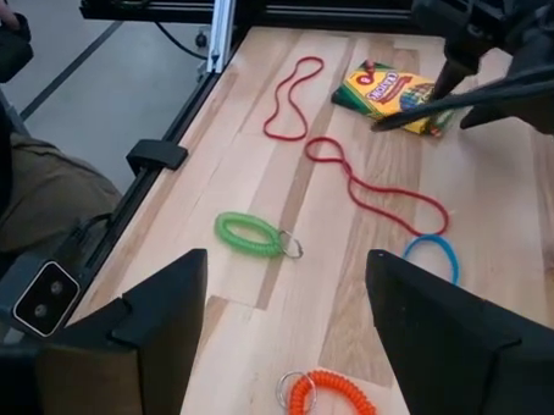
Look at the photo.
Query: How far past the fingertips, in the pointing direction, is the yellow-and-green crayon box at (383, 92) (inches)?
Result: 12.2 inches from the fingertips.
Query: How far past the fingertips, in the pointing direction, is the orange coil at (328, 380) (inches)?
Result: 3.7 inches from the fingertips.
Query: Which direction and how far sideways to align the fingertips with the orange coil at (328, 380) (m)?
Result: Around 0.038 meters to the right.
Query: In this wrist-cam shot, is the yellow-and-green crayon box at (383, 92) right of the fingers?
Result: yes
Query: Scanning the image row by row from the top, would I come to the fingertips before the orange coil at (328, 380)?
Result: Yes.
